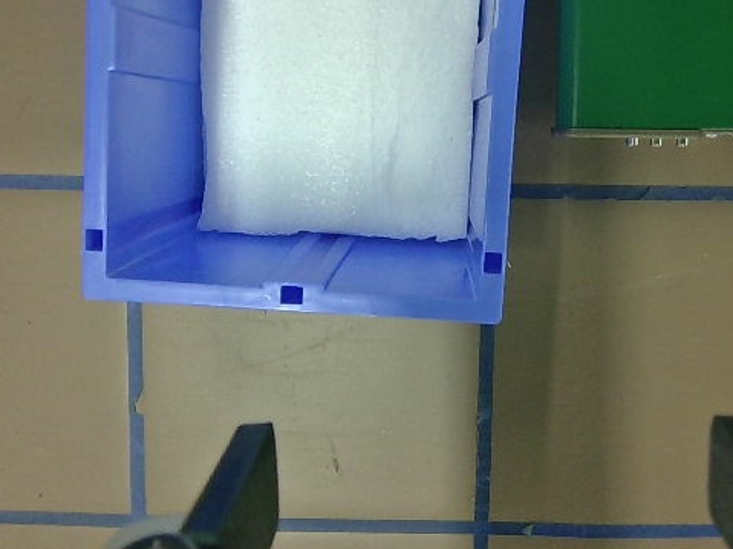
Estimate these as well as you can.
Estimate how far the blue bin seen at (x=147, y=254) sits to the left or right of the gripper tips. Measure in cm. Left by 17 centimetres
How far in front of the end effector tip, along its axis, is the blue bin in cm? Around 22 centimetres
